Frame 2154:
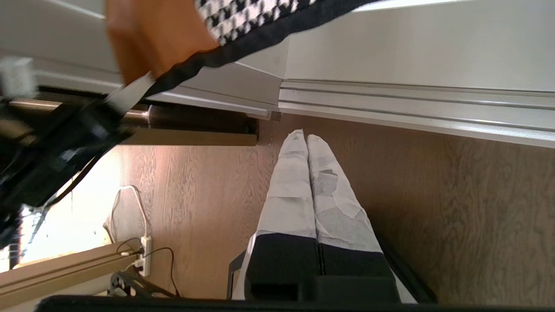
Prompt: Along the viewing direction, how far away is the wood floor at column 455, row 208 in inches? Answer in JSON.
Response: {"result_in": 27.2}

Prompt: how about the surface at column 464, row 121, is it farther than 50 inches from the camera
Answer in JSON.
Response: {"result": false}

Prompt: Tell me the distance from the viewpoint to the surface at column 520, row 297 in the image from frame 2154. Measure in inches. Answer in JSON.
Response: {"result_in": 24.8}

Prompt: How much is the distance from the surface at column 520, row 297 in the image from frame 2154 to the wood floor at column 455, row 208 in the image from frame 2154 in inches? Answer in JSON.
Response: {"result_in": 9.2}

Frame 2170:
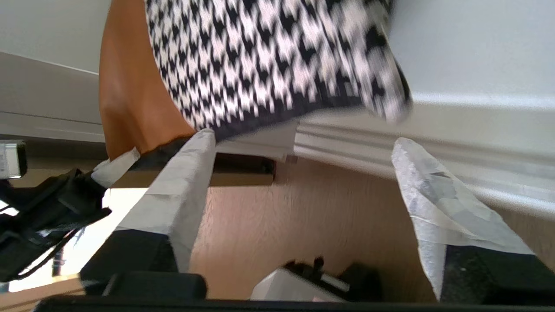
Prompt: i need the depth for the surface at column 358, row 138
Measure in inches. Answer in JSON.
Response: {"result_in": 29.0}

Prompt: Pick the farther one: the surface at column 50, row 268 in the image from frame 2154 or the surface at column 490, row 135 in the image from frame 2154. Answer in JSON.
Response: {"result": "surface at column 50, row 268 in the image from frame 2154"}

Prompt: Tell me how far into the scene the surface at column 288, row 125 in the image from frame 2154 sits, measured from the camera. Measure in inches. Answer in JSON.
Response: {"result_in": 38.9}

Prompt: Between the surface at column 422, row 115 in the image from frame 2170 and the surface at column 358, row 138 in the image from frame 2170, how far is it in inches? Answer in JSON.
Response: {"result_in": 6.4}

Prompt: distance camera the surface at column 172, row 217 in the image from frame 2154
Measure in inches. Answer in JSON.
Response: {"result_in": 58.9}

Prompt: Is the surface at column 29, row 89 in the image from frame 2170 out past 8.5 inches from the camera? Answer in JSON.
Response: {"result": true}

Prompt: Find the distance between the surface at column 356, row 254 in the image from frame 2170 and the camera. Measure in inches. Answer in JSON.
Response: {"result_in": 31.9}

